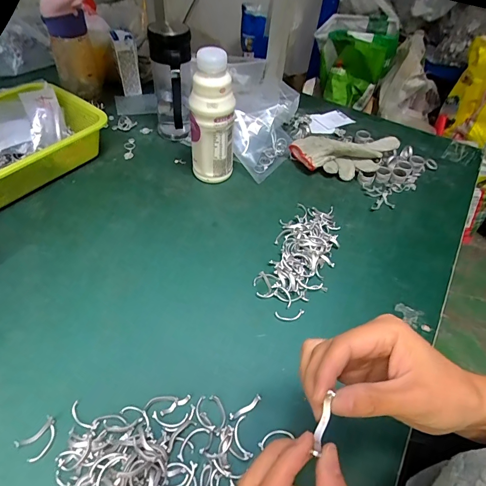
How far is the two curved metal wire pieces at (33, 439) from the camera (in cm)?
32.2
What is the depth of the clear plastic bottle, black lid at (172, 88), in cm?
60.7
